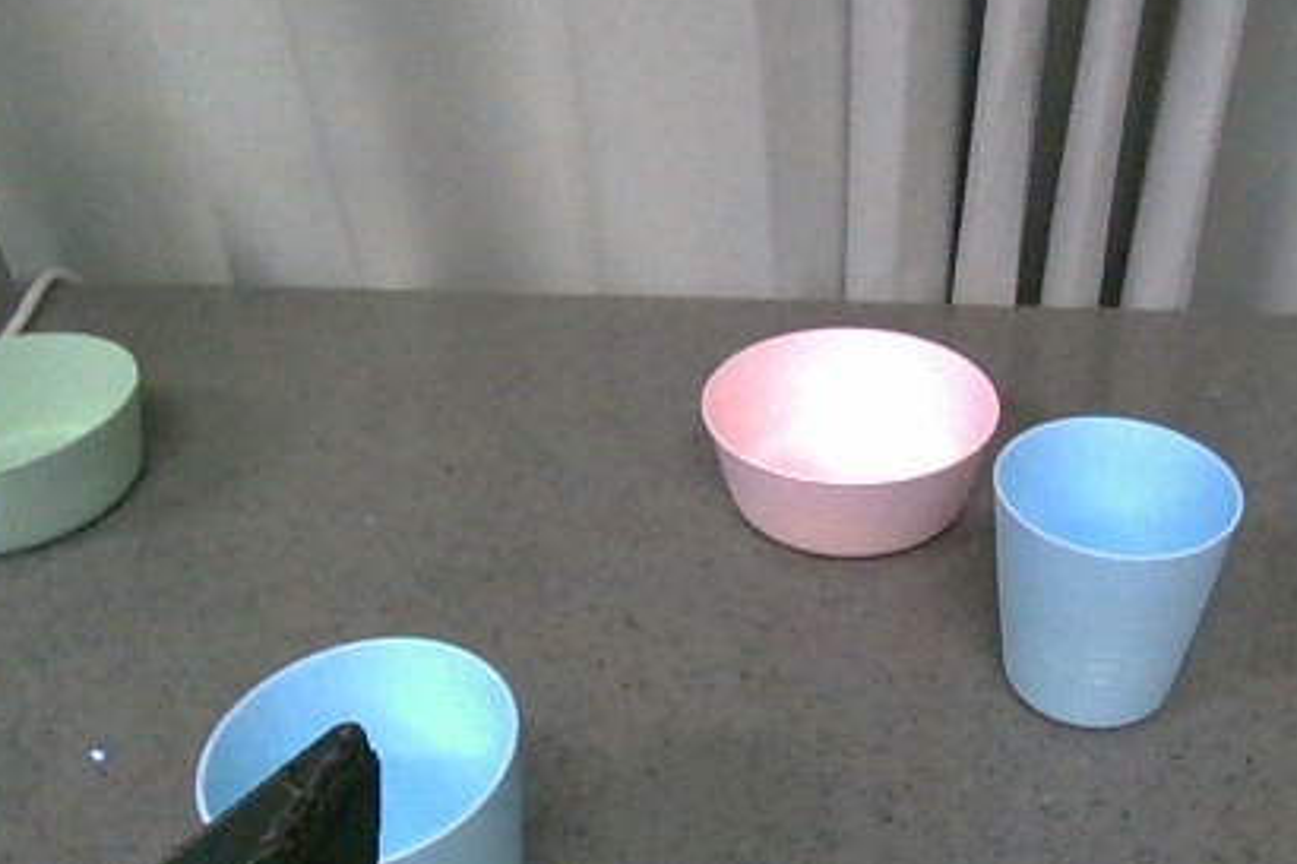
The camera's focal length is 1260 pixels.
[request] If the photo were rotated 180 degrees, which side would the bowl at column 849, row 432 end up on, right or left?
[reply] left
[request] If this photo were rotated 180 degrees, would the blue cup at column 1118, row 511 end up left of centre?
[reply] yes
